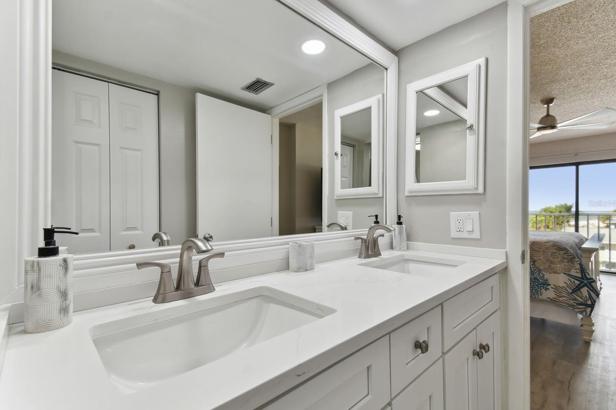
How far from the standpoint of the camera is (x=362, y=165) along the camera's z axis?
5.31 feet

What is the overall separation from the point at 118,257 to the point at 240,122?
59 cm

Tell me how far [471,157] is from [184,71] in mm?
1326

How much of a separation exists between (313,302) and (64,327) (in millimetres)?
534

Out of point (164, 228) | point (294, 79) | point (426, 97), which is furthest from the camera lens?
point (426, 97)

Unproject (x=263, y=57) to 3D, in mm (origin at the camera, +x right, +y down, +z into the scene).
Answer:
(-181, -595, 1135)

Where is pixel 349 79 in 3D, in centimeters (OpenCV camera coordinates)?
(22, -67, 151)

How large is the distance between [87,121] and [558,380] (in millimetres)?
2734

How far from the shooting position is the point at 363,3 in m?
1.33

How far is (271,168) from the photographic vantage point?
113cm

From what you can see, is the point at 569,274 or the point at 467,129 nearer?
the point at 467,129

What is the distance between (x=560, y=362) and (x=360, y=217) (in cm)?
188

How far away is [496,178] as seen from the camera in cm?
135

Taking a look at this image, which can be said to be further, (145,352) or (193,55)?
(193,55)

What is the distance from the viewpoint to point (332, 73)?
4.65 ft

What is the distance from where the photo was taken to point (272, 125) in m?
1.13

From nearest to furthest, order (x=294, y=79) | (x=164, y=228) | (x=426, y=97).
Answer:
(x=164, y=228)
(x=294, y=79)
(x=426, y=97)

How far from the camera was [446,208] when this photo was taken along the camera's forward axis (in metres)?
1.51

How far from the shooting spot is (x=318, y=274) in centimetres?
103

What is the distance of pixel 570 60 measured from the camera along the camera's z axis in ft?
7.08

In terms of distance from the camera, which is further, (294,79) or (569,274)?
(569,274)

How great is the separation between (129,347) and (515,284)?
1477 millimetres

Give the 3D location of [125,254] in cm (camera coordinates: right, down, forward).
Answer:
(-49, 13, 76)
